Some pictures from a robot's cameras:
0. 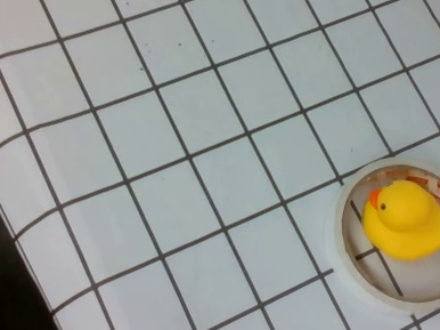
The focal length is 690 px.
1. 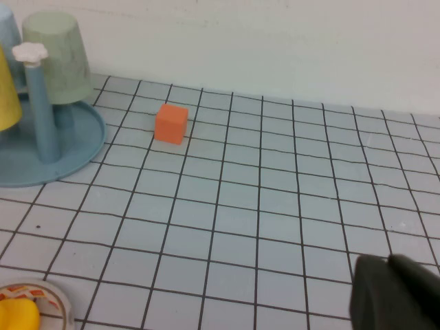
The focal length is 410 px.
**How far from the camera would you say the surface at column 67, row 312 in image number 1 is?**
345 millimeters

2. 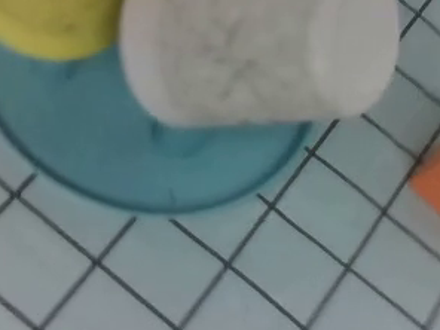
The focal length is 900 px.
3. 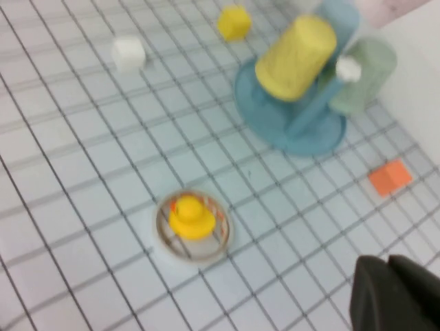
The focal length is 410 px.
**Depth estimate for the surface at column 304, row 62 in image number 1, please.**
642 millimeters

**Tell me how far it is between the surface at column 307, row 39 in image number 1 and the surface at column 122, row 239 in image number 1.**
399 millimeters

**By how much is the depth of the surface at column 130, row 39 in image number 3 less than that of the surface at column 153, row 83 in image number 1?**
128 millimeters

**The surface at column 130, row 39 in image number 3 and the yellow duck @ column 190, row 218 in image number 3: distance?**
258 millimeters

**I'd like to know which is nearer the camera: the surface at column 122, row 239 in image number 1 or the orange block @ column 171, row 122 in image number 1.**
the surface at column 122, row 239 in image number 1

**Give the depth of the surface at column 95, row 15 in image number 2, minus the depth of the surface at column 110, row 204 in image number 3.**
-81 millimeters

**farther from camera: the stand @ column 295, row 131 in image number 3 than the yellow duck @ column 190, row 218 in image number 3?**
yes

